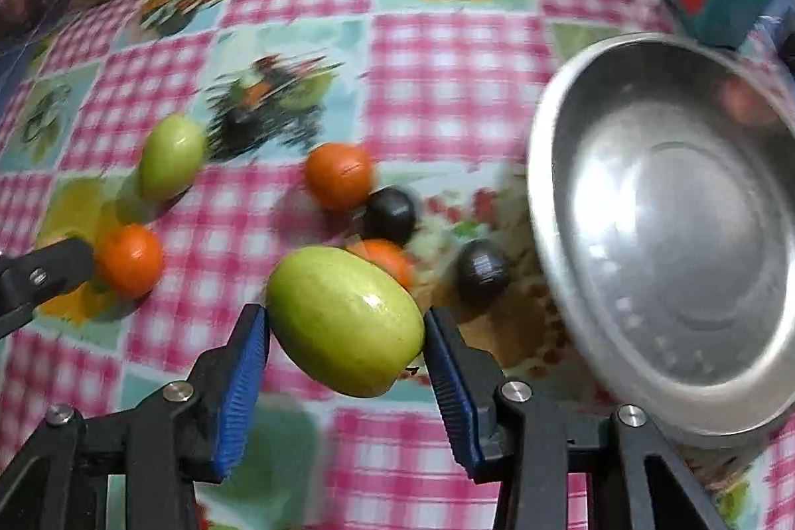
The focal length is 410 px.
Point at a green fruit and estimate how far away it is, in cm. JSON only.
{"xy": [342, 318], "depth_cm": 10.3}
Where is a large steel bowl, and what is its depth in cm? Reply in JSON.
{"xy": [684, 225], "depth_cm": 16.8}
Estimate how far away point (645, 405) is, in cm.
11.4
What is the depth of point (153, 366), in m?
0.19
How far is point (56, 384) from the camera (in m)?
0.20
